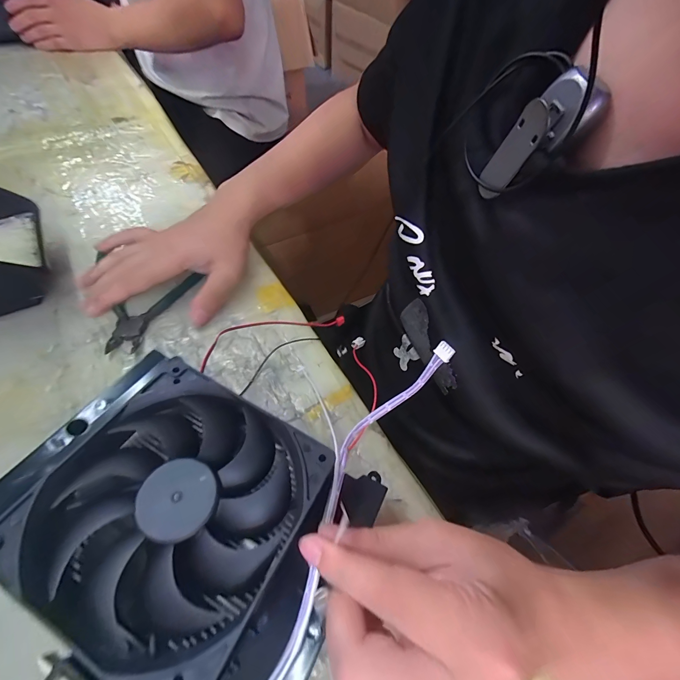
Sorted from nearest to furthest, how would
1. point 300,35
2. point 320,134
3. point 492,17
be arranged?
point 492,17, point 320,134, point 300,35

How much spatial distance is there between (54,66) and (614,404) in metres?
0.95

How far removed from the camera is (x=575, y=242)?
0.15 meters

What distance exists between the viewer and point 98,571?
6.14 inches

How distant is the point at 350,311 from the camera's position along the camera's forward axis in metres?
0.52

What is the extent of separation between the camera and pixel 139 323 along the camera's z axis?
0.31 meters

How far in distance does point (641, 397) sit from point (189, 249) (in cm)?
34.4

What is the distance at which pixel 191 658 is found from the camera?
0.421 ft

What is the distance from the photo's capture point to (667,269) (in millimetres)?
134

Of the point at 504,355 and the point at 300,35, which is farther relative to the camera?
the point at 300,35

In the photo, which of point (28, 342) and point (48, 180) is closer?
point (28, 342)

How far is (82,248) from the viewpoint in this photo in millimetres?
361

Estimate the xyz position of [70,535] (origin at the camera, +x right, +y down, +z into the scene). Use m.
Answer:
(-0.123, 0.090, 0.149)

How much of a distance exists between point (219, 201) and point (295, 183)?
0.09 meters

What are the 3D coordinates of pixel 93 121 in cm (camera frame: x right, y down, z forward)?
(-37.8, -33.6, 50.0)

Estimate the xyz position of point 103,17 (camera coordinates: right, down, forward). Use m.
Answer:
(-0.444, -0.605, 0.612)

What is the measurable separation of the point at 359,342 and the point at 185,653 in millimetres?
272

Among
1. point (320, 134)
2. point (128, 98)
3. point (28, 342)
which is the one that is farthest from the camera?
point (128, 98)

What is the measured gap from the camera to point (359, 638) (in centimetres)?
12.8

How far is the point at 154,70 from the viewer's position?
78.3cm

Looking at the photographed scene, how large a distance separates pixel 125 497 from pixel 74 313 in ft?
0.77

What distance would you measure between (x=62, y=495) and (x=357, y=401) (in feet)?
0.66
